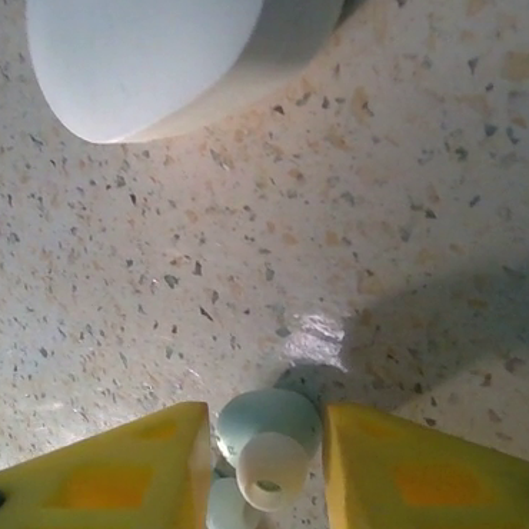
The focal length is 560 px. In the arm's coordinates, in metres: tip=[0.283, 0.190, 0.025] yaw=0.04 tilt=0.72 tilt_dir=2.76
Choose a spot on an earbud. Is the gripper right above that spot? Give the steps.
Earbud: pixel (263, 448)
Going straight down, the gripper lands at: (274, 425)
Gap right in the picture ≈ 0.000 m
Gap up in the picture ≈ -0.004 m
Picture right, in the arm's axes = (cos(yaw), sin(yaw)) = (cos(0.04), sin(0.04)) = (0.999, 0.040)
Picture up, in the arm's axes = (-sin(yaw), cos(yaw)) = (-0.040, 0.999)
Move = gap right * picture right + gap up * picture up = 0.000 * (0.999, 0.040) + (-0.004) * (-0.040, 0.999) = (0.000, -0.004) m
Goal = tip + move = (0.283, 0.190) + (0.000, -0.004) = (0.283, 0.186) m
Length of the move = sqrt(0.000^2 + (-0.004)^2) = 0.004 m
Lined up (within 0.02 m)? 0.004 < 0.02, so yes
